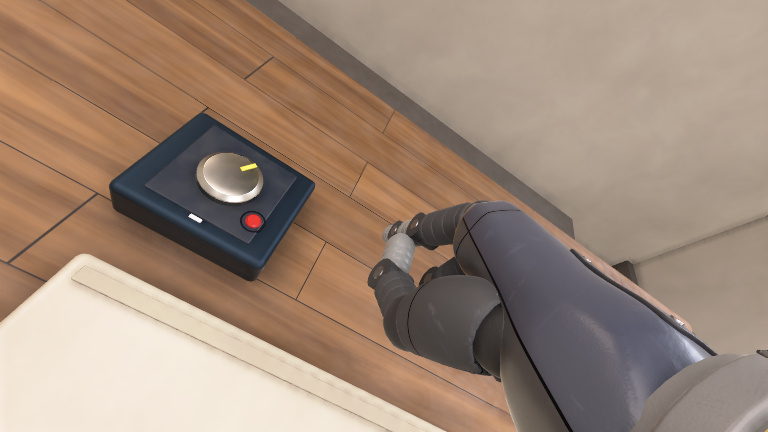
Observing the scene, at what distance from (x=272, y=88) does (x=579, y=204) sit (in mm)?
2088

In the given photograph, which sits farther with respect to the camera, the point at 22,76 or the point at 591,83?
the point at 591,83

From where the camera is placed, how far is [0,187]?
0.992 feet

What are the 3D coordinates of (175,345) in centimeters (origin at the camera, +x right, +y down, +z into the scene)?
(-18.1, 11.2, 28.9)

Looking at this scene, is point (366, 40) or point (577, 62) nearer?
point (577, 62)

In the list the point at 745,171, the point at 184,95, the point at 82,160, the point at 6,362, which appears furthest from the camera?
the point at 745,171

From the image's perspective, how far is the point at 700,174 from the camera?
1741 millimetres

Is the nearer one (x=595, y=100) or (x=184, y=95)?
(x=184, y=95)

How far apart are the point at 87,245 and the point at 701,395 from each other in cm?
42.0

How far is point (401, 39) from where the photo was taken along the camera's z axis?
168.5 centimetres

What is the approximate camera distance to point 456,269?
0.163m

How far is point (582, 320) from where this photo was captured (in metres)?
0.072

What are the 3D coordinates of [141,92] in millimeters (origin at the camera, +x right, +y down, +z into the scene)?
(-305, -155, 418)

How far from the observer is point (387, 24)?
1.654 metres

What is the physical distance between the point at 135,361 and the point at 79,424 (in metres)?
0.047

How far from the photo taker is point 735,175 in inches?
66.73

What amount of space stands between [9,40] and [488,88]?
1735mm

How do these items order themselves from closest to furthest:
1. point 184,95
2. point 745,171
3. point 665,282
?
point 184,95 → point 745,171 → point 665,282

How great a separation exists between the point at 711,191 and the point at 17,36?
8.502 ft

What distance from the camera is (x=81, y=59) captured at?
0.400m

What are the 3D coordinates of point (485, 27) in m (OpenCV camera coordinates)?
(0.471, -0.874, 1.544)

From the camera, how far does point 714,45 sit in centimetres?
136.0

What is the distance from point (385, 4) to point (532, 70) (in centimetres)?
77.7
